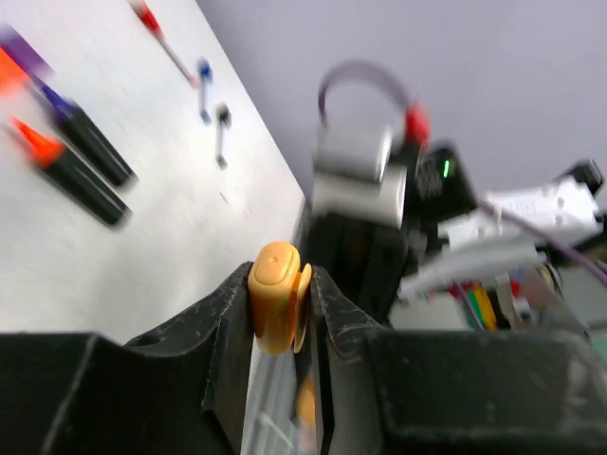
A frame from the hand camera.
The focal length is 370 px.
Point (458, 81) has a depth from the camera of 652 millimeters.
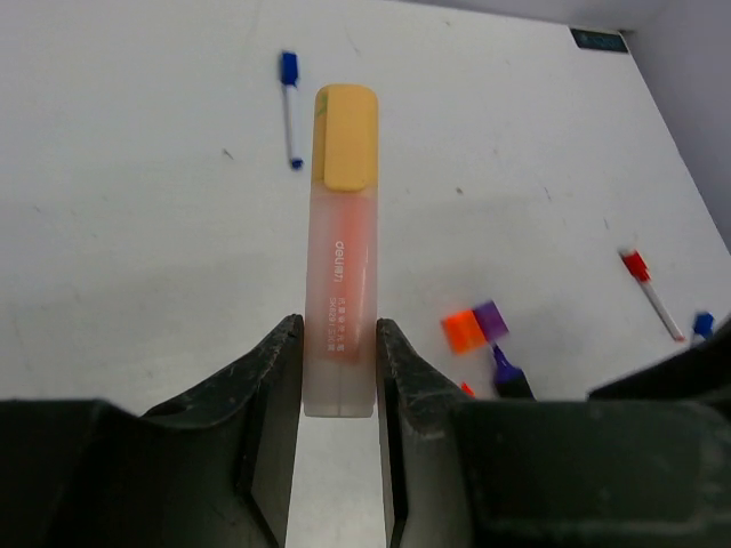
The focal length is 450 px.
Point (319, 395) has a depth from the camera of 142 millimeters.
